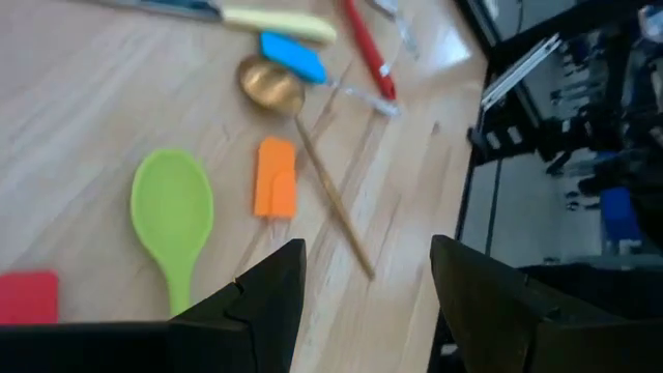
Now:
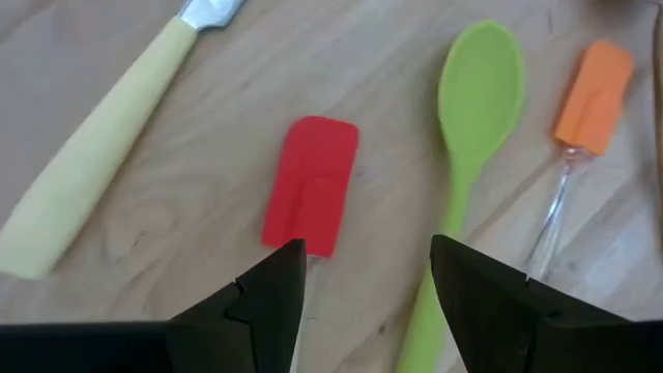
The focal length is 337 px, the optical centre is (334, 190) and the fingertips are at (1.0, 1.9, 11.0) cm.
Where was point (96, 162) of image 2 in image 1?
out of view
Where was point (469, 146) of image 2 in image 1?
[176, 252]
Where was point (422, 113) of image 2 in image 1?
[128, 236]
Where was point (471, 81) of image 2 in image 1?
[162, 200]
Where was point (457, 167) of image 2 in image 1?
[170, 272]
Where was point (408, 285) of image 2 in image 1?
out of view
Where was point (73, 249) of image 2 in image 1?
out of view
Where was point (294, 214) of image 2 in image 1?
out of view
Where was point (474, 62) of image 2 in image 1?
[160, 185]
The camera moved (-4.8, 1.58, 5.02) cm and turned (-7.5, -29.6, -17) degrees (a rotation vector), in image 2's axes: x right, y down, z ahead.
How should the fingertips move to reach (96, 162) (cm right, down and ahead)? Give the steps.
Match in image 1: out of view, so can't triangulate
Depth ≈ 11.8 cm
Right of the camera = (x - centre x) × depth / focal length = (96 - 334) × 11.8 / 337 = -8.3 cm
Down from the camera = (y - centre y) × depth / focal length = (162 - 190) × 11.8 / 337 = -1.0 cm
From the fingertips = (right, down, depth) - fingertips = (-8.3, -1.0, 11.8) - (1.0, 1.9, 11.0) = (-9.3, -2.9, 0.8) cm
Would the fingertips close on that exact spot? no
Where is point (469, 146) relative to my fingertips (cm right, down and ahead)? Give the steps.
Match in image 1: (176, 252)
Lens distortion: small
Without the rotation = (176, 252) rotated by (7.5, 29.6, 17) degrees = (355, 184)
Shift in x = 355 - 469 = -114 px
Pixels from centre = 355 - 334 = 21 px
Depth = (focal length × move right - pixels from centre × move ahead) / shift = (337 × (-4.8) - 21 × 5.02) / (-114) = (-1617.6 - 105.42) / (-114) = -1723.02 / (-114) = 15.1 cm
Right of the camera = (x - centre x) × depth / focal length = (469 - 334) × 15.1 / 337 = 6.0 cm
Down from the camera = (y - centre y) × depth / focal length = (146 - 190) × 15.1 / 337 = -2.0 cm
From the fingertips = (right, down, depth) - fingertips = (6.0, -2.0, 15.1) - (1.0, 1.9, 11.0) = (5.0, -3.9, 4.1) cm
Would the fingertips close on that exact spot? no
